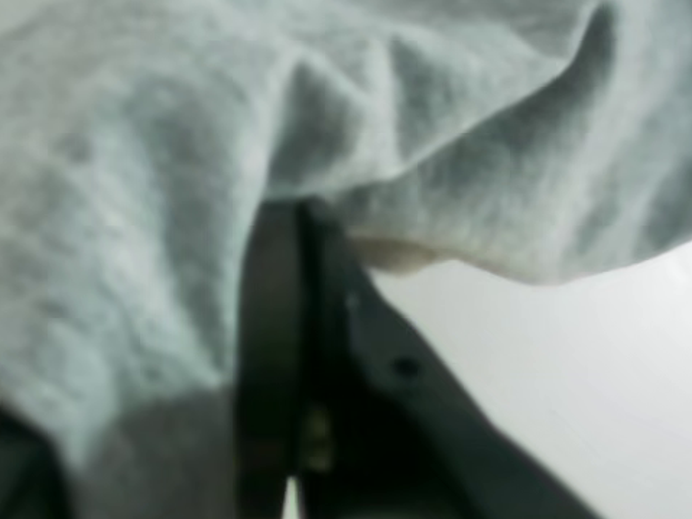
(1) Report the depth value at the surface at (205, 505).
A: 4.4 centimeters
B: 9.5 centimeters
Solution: B
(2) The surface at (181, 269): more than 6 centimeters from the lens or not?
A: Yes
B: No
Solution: A
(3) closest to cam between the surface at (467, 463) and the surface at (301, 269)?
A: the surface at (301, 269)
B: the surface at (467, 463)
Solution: B
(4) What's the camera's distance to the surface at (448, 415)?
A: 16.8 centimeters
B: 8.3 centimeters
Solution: B
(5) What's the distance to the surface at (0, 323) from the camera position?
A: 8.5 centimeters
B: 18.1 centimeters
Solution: A
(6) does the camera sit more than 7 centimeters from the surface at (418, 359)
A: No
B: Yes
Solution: B
